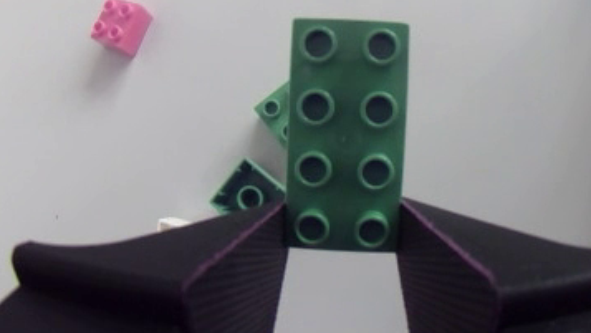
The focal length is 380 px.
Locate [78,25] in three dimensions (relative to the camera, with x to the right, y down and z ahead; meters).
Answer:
(-0.170, -0.099, 0.239)

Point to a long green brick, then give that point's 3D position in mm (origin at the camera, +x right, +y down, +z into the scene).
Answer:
[348, 136], at (13, -7, 94)

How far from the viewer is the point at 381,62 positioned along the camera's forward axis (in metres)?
0.089

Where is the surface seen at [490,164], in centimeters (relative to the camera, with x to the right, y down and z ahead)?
(11.2, 0.2, 19.7)

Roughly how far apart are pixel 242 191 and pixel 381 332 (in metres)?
0.112

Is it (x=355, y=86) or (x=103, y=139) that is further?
(x=103, y=139)

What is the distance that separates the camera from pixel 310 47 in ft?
0.302

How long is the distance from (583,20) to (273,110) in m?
0.223

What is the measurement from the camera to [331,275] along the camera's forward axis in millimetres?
206

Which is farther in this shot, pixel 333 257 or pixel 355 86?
pixel 333 257

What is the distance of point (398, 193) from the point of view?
0.310 ft

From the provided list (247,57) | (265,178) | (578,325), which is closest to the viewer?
(578,325)

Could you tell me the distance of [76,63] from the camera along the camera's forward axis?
0.237 metres

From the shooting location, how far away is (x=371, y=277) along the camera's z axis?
7.98 inches

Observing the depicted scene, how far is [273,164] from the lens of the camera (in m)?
0.213

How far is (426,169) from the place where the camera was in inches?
7.95

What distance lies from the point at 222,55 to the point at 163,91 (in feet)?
0.148

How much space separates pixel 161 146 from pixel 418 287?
0.185m
